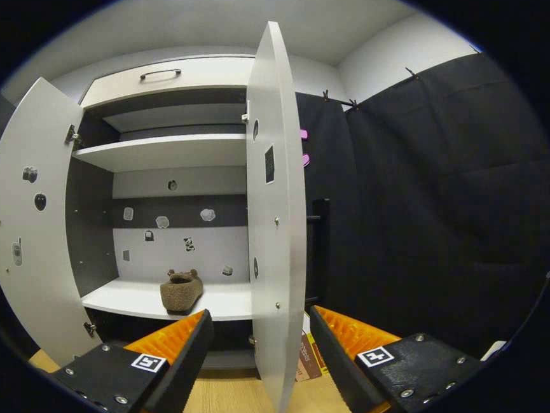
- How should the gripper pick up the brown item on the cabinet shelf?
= Reach in between the open doors and grip it gently by its sides, without bumping the shelf or the doors.
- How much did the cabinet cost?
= Can't tell from the photo.
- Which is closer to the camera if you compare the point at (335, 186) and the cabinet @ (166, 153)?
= cabinet @ (166, 153)
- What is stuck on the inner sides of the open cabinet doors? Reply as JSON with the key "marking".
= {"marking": "stickers"}
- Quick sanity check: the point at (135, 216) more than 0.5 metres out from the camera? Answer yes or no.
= yes
